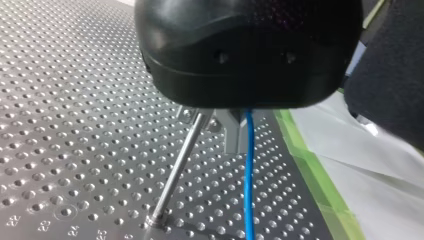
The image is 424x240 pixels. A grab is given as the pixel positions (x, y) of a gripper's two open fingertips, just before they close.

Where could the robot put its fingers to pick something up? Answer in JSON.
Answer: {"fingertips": [[184, 132], [187, 165]]}

